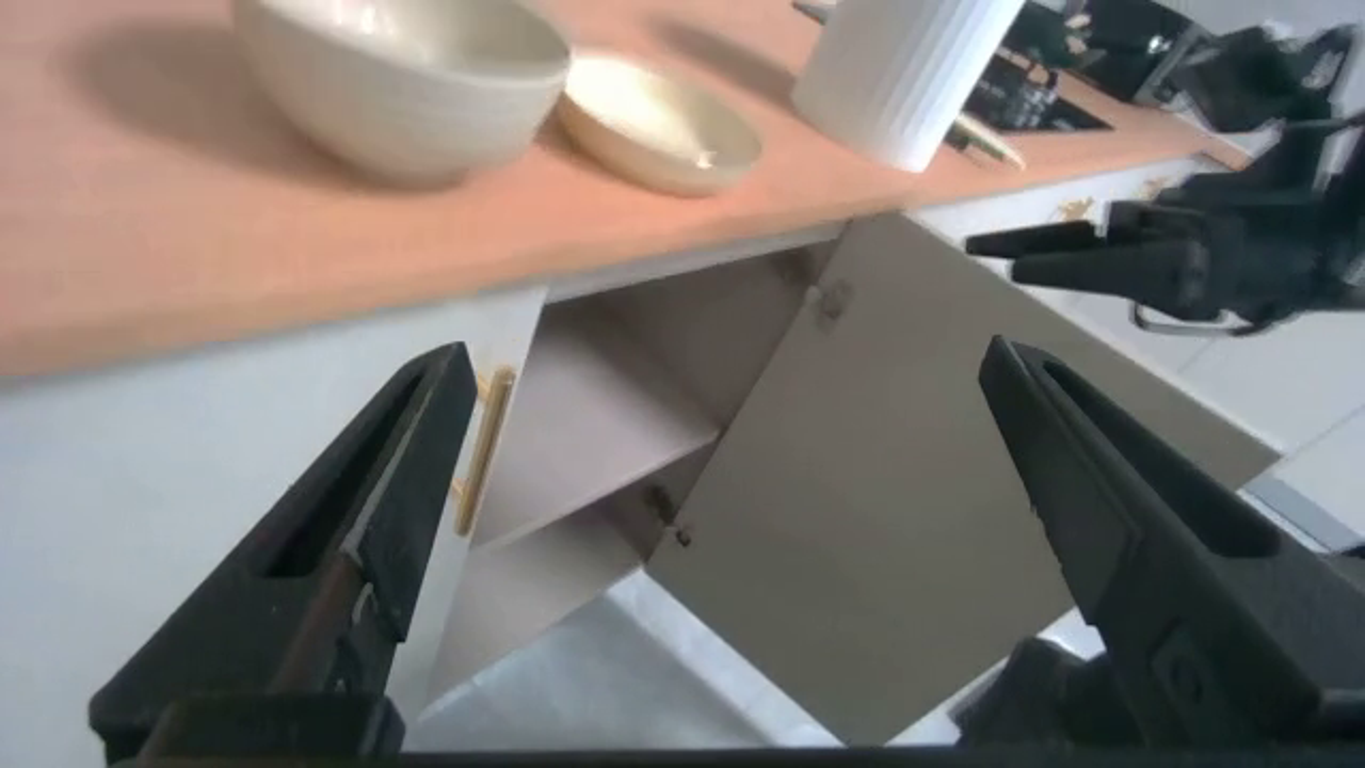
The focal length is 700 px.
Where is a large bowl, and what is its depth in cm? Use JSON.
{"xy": [414, 82], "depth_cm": 25.3}
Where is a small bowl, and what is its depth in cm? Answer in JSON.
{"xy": [666, 124], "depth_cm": 49.3}
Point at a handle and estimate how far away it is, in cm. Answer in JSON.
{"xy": [495, 391], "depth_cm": 38.2}
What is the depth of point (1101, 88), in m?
1.69
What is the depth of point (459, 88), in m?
0.26
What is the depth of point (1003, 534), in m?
0.67
